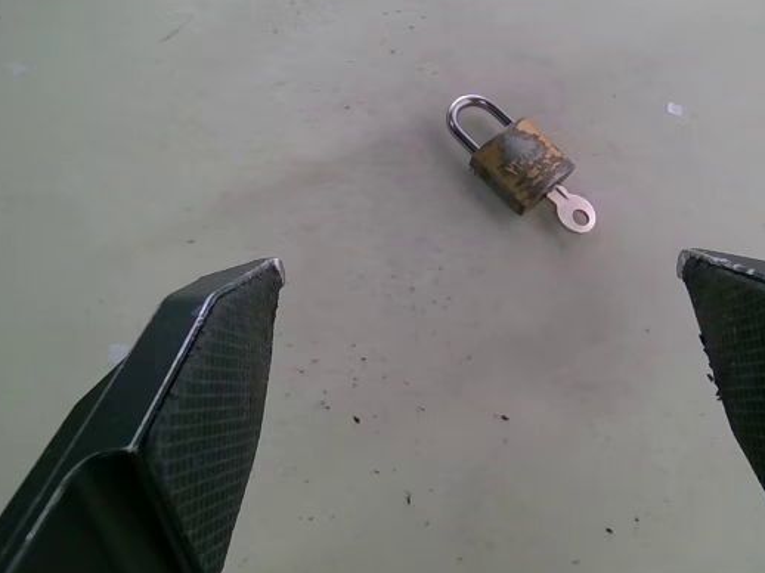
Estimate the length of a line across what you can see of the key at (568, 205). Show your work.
Real size ≈ 1.7 cm
Opposite edges: (553, 191), (591, 228)
Size in the image = √((591 - 553)² + (228 - 191)²) = 53 px
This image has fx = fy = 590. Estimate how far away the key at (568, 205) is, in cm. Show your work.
Depth = focal length · real size / size in the image = 590 · 1.7 / 53 = 18.9 cm
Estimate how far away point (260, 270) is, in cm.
9.2
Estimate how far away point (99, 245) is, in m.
0.157
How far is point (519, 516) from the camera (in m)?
0.139
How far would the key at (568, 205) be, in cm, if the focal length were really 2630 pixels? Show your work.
Depth = focal length · real size / size in the image = 2630 · 1.7 / 53 = 84.4 cm
